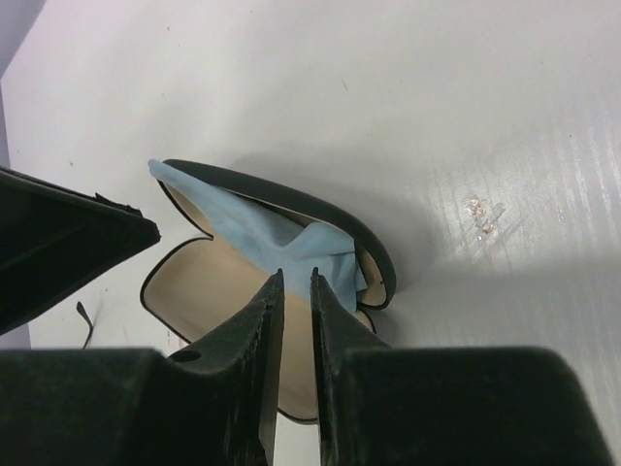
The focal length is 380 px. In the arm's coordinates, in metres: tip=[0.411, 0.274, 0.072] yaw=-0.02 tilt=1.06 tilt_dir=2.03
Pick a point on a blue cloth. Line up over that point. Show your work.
Blue cloth: pixel (262, 233)
Where the gripper would land: (338, 279)
Offset right in the picture: about -0.034 m
Offset up in the picture: about 0.021 m
Picture right, in the arm's axes = (cos(yaw), sin(yaw)) = (cos(-0.02), sin(-0.02)) = (1.000, -0.020)
Picture up, in the arm's axes = (-sin(yaw), cos(yaw)) = (0.020, 1.000)
Move = offset right * picture right + offset up * picture up = -0.034 * (1.000, -0.020) + 0.021 * (0.020, 1.000) = (-0.034, 0.022) m
New position = tip + move = (0.411, 0.274) + (-0.034, 0.022) = (0.377, 0.296) m
Length of the move = sqrt((-0.034)^2 + 0.022^2) = 0.040 m
Lined up before moving (within 0.02 m)? 0.040 >= 0.02, so no
